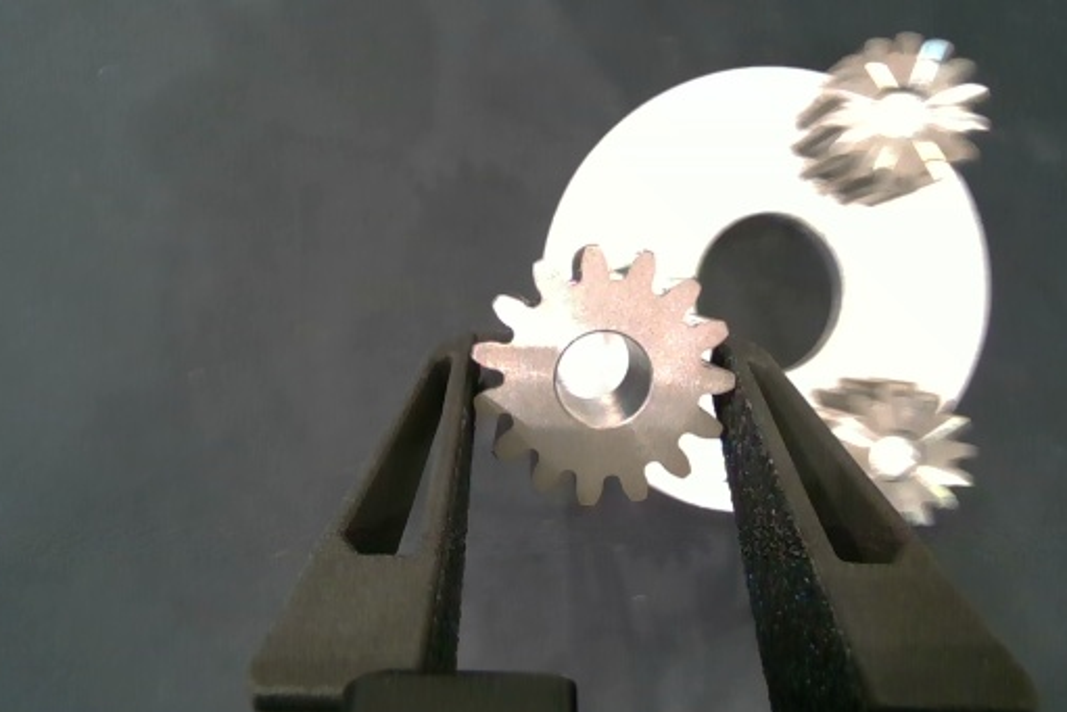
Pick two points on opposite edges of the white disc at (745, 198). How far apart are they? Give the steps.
True span ≈ 13.3 cm
Opposite edges: (614, 130), (984, 323)
Apparent span = sqrt((984 - 614)^2 + (323 - 130)^2) = 417 px
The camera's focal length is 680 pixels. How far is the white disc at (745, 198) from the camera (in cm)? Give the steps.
Distance = focal length * true span / apparent span = 680 * 13.3 / 417 = 21.7 cm
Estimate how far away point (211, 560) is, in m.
0.218
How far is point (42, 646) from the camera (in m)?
0.219
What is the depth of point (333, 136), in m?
0.210
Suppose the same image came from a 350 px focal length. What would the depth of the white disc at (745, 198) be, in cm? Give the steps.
Distance = focal length * true span / apparent span = 350 * 13.3 / 417 = 11.2 cm
